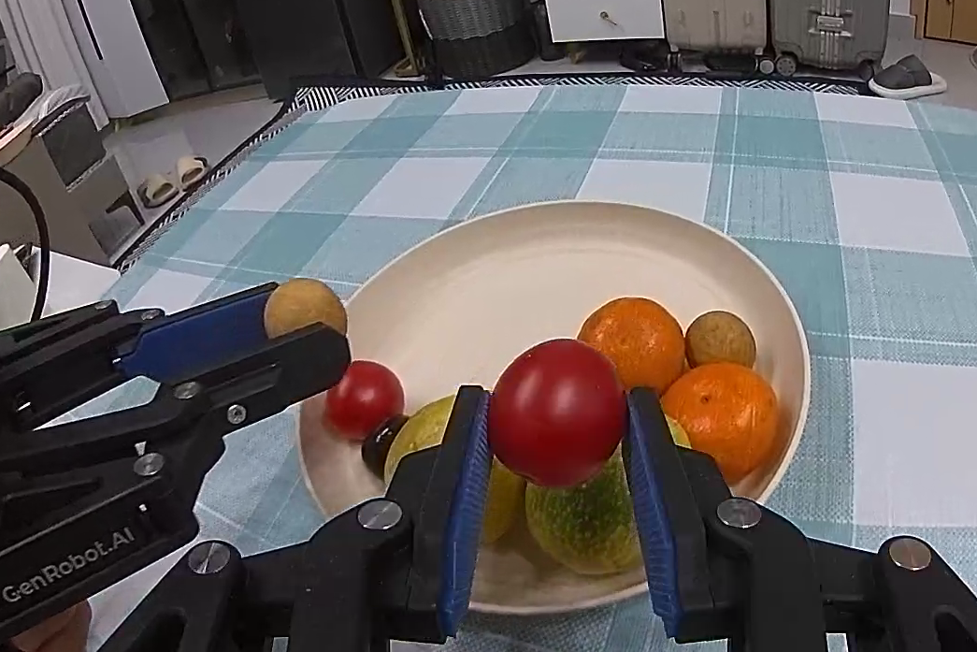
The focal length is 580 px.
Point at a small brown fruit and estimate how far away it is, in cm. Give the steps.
Position in the image: (721, 338)
Edge pixels: (684, 337), (754, 340)
Size in pixels = sqrt((754 - 684)**2 + (340 - 337)**2) = 70 px
Actual size ~ 2.6 cm
Distance = focal length * actual size / size in pixels = 580 * 2.6 / 70 = 21.5 cm
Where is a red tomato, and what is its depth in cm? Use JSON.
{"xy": [557, 411], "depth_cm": 10.9}
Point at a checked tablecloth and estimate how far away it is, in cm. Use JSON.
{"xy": [950, 275], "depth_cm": 23.7}
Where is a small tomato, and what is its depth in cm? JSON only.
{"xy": [366, 398], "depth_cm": 20.4}
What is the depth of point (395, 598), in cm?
6.6
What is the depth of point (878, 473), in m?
0.173
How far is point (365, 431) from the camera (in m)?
0.203
